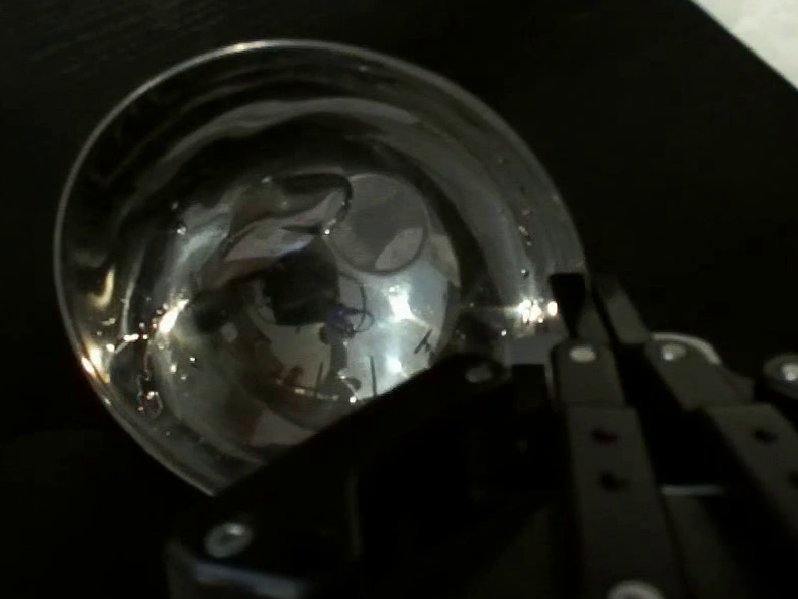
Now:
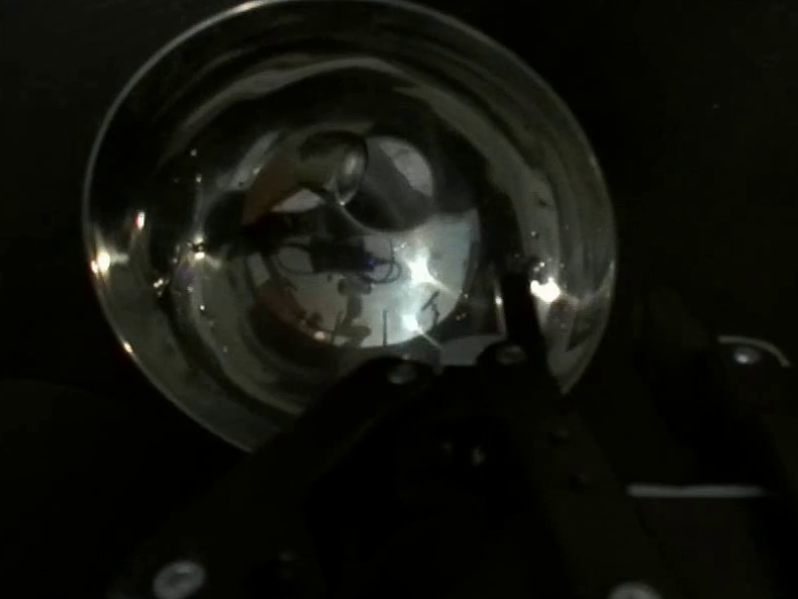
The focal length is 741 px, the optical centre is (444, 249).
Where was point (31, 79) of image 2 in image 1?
[42, 225]
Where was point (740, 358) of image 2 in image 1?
on the gripper
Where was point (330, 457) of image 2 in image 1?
on the gripper
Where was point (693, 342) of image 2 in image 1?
on the gripper
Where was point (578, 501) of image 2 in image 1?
on the gripper
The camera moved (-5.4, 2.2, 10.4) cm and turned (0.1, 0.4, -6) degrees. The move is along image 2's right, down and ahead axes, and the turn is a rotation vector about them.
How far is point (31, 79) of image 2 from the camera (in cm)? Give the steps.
Same point in image 1: (42, 225)
Lens distortion: small
Corrected for the turn = (42, 225) rotated by (-0.1, -0.4, 6) degrees = (40, 184)
Shift in y = 184 - 79 = 105 px
Pixels from centre = 184 - 249 = -65 px
Depth = (focal length · move down - pixels from centre · move ahead) / shift = (741 · 2.2 - (-65) · 10.4) / 105 = (1630.2 - (-676)) / 105 = 2306.2 / 105 = 22.0 cm
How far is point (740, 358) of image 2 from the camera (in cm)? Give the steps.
Same point in image 1: it moves with the camera, so can't triangulate
Depth ≈ 12.7 cm
